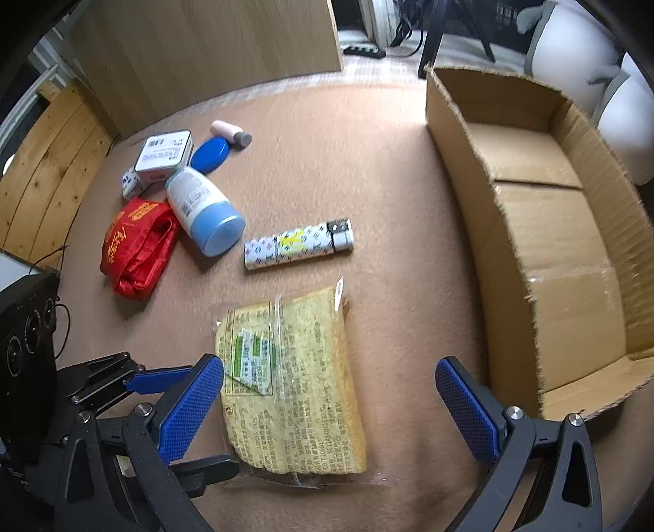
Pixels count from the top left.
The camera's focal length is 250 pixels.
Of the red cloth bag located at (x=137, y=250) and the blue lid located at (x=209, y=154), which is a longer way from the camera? blue lid
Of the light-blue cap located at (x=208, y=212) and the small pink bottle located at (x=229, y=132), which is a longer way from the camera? small pink bottle
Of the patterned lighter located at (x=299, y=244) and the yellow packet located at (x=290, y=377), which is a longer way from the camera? patterned lighter
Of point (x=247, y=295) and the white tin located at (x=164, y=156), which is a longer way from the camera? white tin located at (x=164, y=156)
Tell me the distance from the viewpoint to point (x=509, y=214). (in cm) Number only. 15.2
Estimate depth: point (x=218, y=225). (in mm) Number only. 175
